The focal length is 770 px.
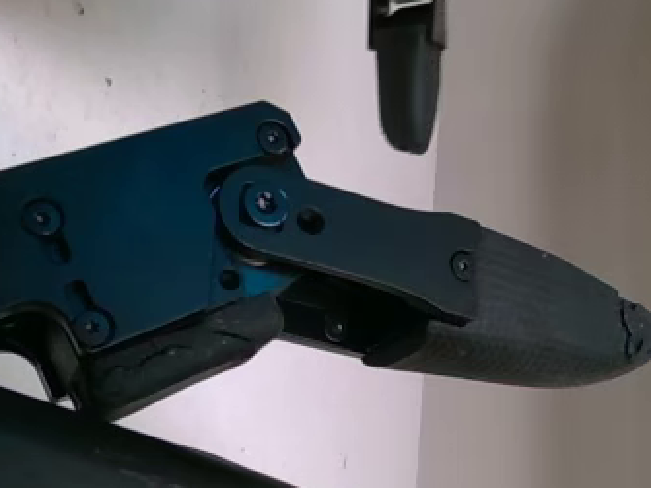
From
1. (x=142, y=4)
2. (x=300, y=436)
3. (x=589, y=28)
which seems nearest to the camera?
(x=142, y=4)

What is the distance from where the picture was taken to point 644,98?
37.73 inches

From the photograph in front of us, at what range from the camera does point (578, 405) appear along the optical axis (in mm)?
771

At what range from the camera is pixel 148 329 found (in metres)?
0.082

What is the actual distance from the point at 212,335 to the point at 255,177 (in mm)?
19

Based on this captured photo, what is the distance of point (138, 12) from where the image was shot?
0.310 m

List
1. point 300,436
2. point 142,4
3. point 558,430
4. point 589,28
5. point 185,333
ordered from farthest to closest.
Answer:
point 589,28, point 558,430, point 300,436, point 142,4, point 185,333

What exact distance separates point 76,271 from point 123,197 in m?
0.010

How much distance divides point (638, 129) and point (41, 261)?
0.960m

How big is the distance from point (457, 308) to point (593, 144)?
0.912 metres

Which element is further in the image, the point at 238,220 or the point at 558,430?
the point at 558,430

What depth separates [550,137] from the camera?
3.174 feet

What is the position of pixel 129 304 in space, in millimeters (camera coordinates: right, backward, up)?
(-21, -82, -7)

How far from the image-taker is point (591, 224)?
890 mm

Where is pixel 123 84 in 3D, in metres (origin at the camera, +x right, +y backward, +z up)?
(-0.077, -0.297, 0.060)

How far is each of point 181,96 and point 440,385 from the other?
0.550 meters

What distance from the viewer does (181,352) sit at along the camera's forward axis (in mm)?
85

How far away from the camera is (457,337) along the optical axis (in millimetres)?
97

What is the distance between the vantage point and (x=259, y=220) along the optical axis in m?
0.089

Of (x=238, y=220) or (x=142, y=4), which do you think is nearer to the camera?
(x=238, y=220)

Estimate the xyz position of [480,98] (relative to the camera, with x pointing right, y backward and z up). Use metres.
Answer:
(0.202, -1.024, 0.187)

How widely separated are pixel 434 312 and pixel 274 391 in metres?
0.322

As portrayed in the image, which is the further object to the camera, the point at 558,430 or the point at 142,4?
the point at 558,430
